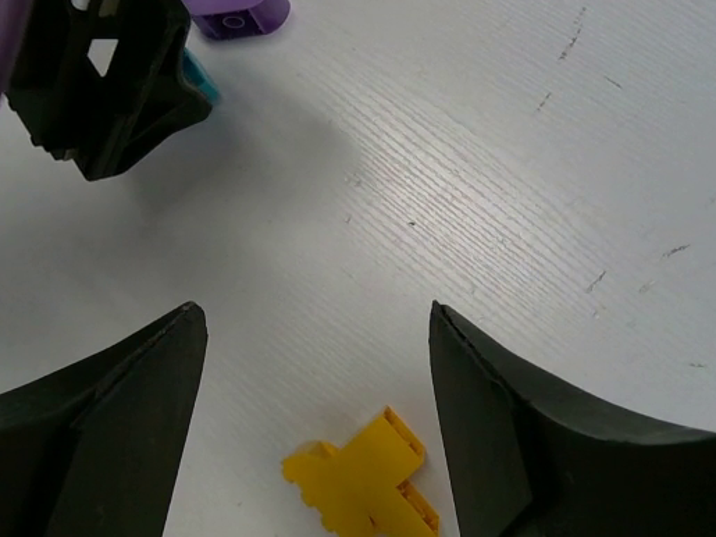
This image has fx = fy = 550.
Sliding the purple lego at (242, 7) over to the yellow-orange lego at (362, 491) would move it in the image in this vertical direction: down.
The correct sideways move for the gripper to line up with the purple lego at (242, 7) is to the left.
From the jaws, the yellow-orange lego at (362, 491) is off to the right as seen in the photo.
